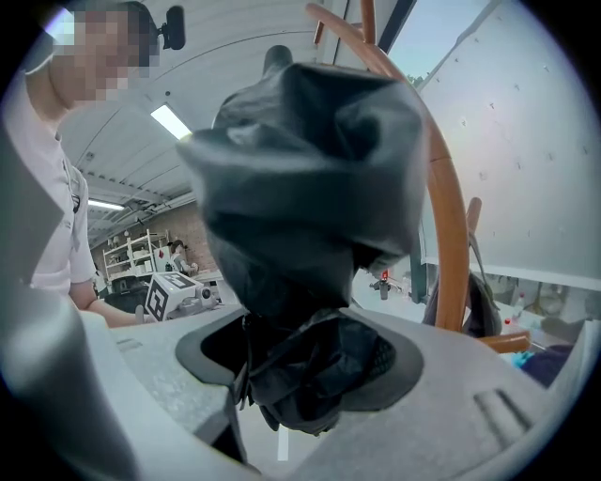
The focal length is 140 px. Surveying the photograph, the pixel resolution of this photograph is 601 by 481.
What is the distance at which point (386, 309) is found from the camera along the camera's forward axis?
3.555ft

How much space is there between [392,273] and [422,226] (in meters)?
0.784

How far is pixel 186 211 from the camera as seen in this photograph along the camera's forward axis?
9.476ft

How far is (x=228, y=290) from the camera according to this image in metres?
2.498

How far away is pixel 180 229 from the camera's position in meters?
2.841

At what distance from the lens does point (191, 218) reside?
2905 mm

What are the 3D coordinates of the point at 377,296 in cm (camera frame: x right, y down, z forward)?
(85.5, 62.1, 134.0)

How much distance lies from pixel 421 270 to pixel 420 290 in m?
0.191

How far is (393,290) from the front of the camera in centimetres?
129.0

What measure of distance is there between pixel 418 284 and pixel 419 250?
30.2cm

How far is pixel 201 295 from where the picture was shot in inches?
7.97

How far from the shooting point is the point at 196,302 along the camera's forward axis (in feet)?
0.613

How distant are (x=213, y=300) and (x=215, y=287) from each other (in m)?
3.103

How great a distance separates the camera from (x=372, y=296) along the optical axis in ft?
4.524

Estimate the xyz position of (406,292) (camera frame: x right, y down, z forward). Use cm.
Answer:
(102.7, 51.2, 109.8)

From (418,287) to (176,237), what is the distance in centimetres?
437.8

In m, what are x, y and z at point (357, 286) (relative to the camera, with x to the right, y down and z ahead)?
(0.822, 0.651, 1.799)
